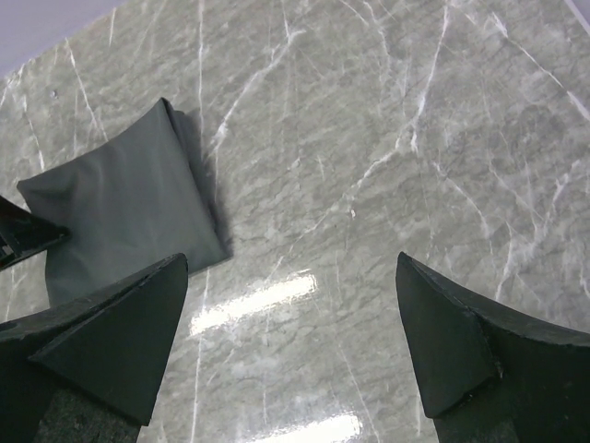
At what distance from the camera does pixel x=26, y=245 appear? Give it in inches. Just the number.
15.2

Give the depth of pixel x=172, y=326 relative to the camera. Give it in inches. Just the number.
5.3

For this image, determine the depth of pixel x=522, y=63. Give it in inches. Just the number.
13.4

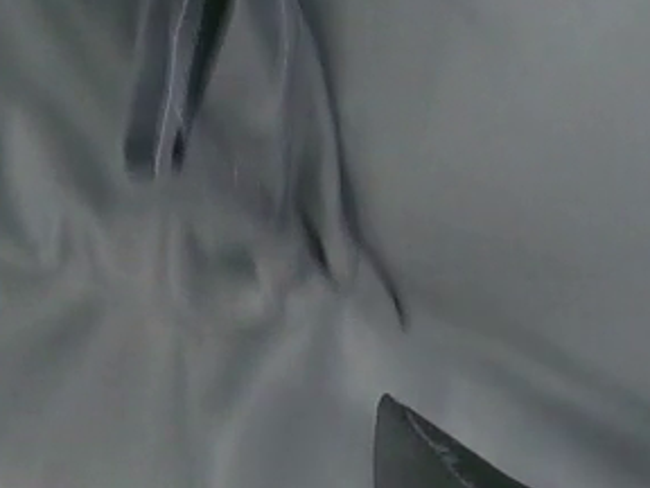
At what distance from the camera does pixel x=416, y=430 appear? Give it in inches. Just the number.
5.0

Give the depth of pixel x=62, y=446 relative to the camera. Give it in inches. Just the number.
10.1

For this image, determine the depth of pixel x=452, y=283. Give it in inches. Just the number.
8.2

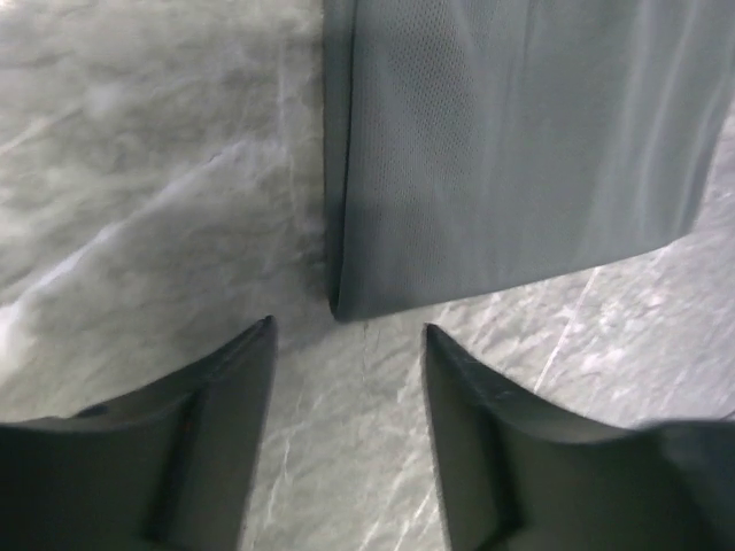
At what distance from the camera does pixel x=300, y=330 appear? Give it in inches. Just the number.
6.4

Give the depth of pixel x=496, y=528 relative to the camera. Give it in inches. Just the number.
2.8

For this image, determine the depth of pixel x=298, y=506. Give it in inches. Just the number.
7.8

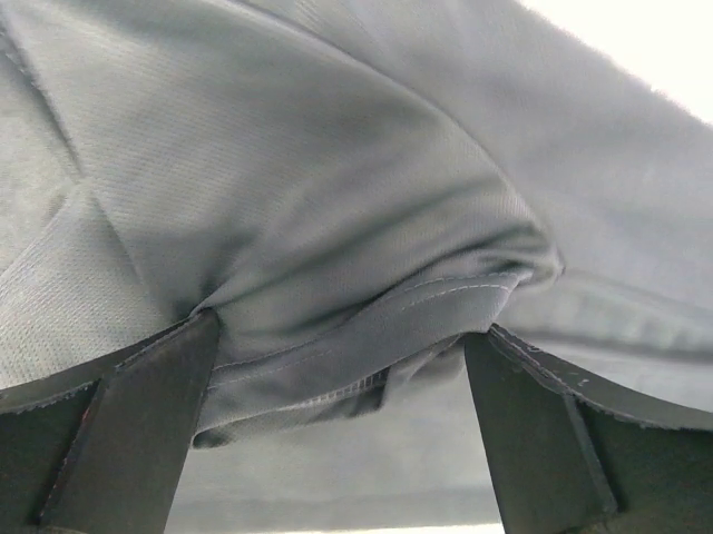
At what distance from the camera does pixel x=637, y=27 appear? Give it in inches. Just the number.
5.8

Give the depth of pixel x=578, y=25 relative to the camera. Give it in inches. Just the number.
5.6

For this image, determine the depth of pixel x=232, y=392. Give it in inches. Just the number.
5.7

